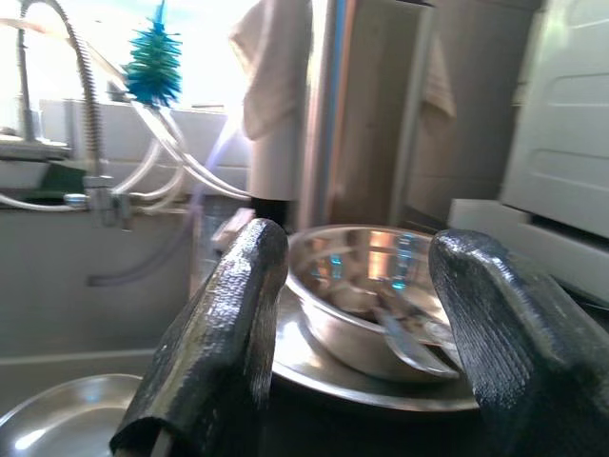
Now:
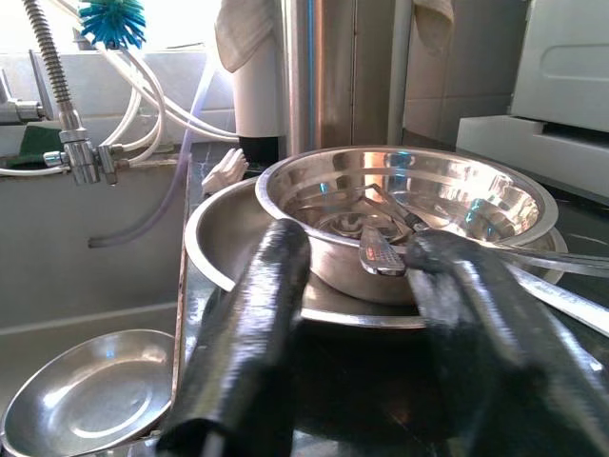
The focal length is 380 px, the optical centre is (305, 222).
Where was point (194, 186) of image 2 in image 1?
[203, 240]
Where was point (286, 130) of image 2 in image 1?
[298, 198]
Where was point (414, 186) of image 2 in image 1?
[414, 267]
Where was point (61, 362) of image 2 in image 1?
[38, 402]
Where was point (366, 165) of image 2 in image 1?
[374, 243]
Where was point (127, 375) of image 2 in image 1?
[106, 423]
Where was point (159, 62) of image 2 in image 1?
[182, 119]
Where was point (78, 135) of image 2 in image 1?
[102, 182]
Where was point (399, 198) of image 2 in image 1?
[400, 279]
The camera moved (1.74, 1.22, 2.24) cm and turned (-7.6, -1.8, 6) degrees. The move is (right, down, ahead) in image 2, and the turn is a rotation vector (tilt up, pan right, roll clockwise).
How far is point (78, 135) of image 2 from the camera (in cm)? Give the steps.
Match in image 1: (102, 182)
Lens distortion: small
Without the rotation = (102, 182) rotated by (7.6, 1.8, -6) degrees = (108, 152)
Shift in x = 108 − 78 = 30 px
Pixels from centre = 108 − 305 = -197 px
Depth = (focal length × move right − pixels from centre × move ahead) ÷ shift = (380 × 1.74 − (-197) × 2.24) ÷ 30 = (661.2 − (-441.28)) ÷ 30 = 1102.48 ÷ 30 = 36.7 cm
